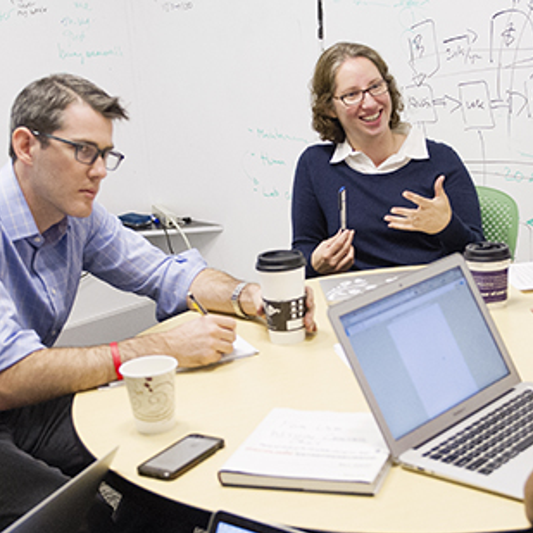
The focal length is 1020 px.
Prompt: Which one's longer overall, the disposable coffee cup seen at x=283, y=294 or the smartphone on table seen at x=180, y=456?
Response: the disposable coffee cup

Prompt: What's the distance from my viewpoint to the disposable coffee cup seen at x=283, y=294?
Response: 1.69m

Prompt: What does the black-framed eyeglasses seen at x=88, y=152 measure lengthwise?
Response: 0.16m

Prompt: depth from camera for the papers with writing seen at x=311, y=454
Response: 1.27m

